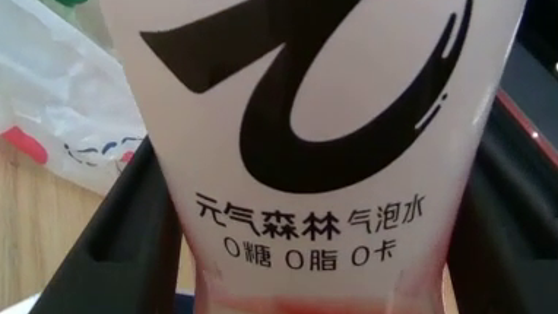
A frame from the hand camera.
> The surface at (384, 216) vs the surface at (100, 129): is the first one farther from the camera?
no
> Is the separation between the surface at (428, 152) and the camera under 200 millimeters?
yes
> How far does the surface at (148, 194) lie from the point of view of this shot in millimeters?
92 millimeters
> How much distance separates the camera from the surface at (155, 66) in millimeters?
66 millimeters
